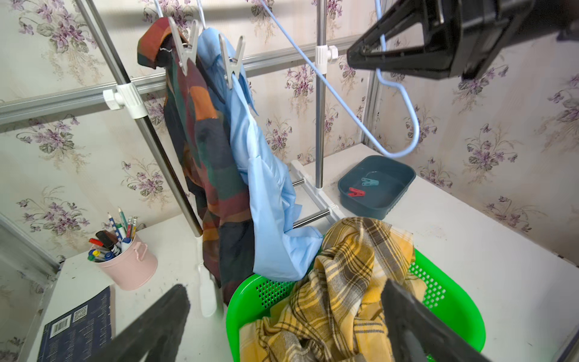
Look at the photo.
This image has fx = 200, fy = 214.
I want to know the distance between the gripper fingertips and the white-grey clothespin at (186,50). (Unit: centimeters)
About 25.8cm.
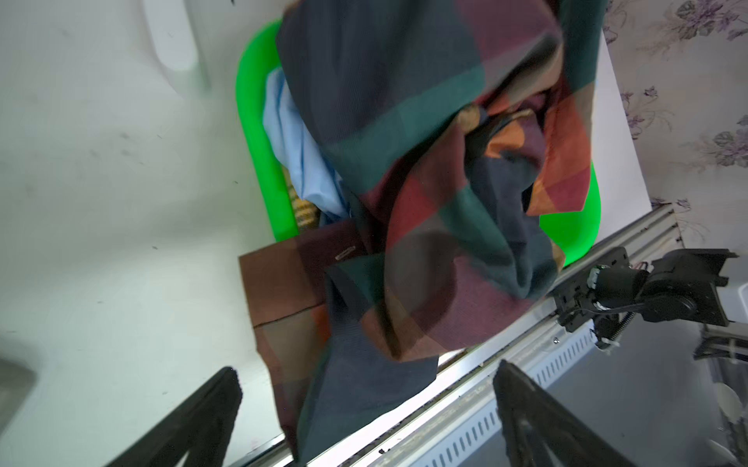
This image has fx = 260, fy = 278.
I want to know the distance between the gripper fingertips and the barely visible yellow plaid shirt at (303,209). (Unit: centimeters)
About 12.4cm.
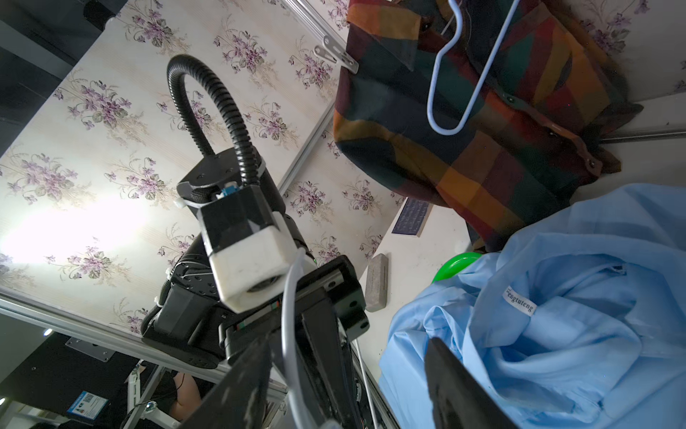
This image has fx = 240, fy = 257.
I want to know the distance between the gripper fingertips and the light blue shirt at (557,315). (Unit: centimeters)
About 27.5cm.
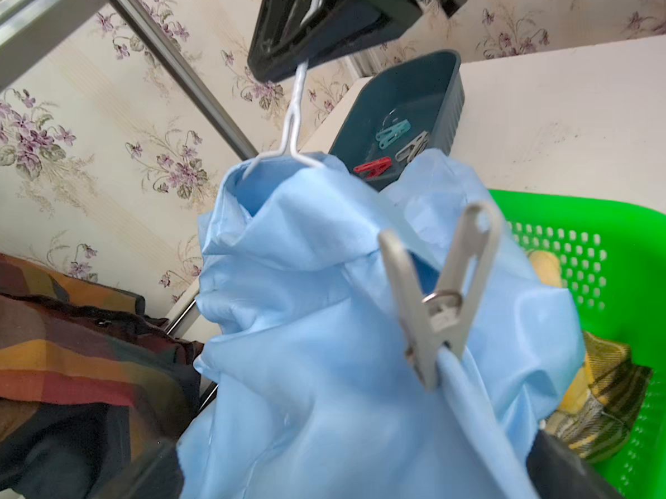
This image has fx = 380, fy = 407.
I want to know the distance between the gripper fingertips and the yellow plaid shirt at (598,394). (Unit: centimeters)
About 21.8cm.
